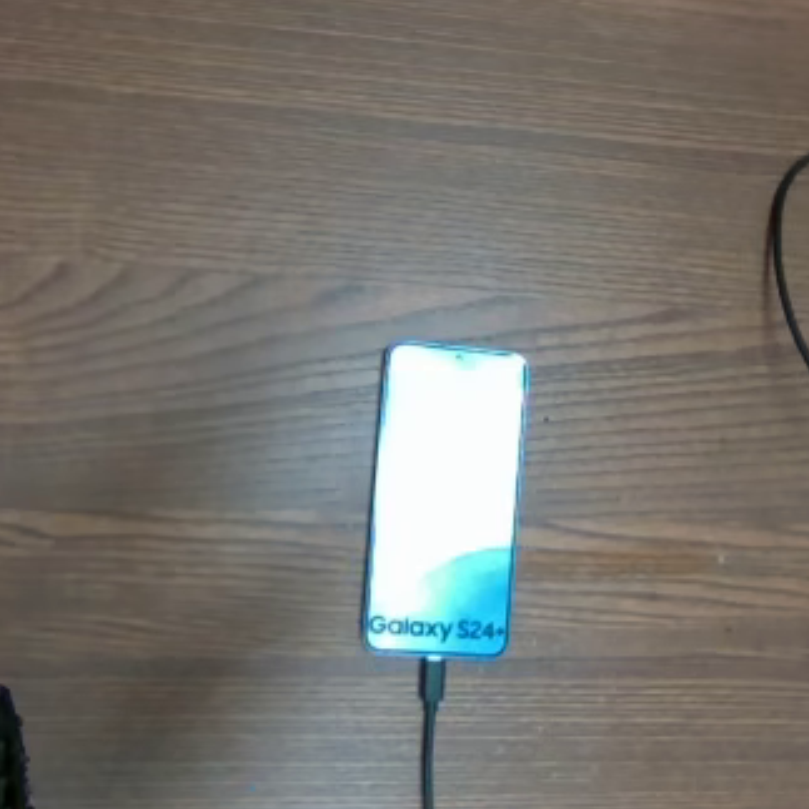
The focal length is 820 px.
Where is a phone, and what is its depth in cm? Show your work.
Position in the image: (447, 487)
Edge pixels: (434, 654), (457, 347)
Apparent size = √((457 − 434)² + (654 − 347)²) = 308 px
Actual size ≈ 15.7 cm
Depth = focal length × actual size ÷ apparent size = 820 × 15.7 ÷ 308 = 41.8 cm
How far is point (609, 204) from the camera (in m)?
0.453
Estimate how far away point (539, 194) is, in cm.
44.5
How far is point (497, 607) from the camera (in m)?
0.418
